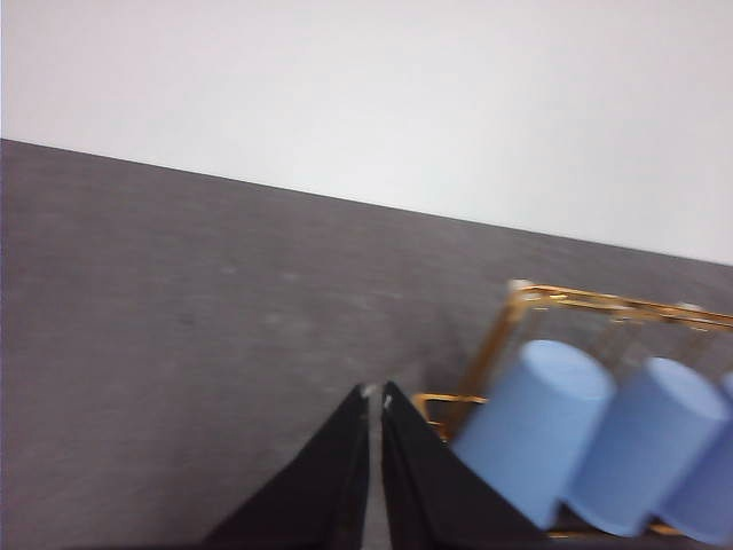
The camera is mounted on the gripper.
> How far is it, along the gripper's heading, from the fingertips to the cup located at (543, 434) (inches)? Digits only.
4.8
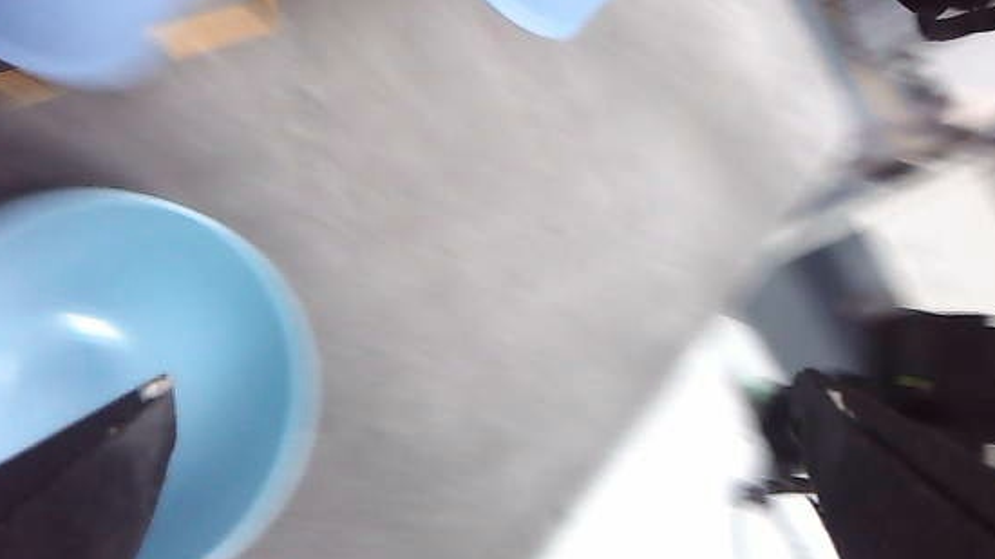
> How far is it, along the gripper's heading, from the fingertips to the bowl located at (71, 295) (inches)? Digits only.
5.5
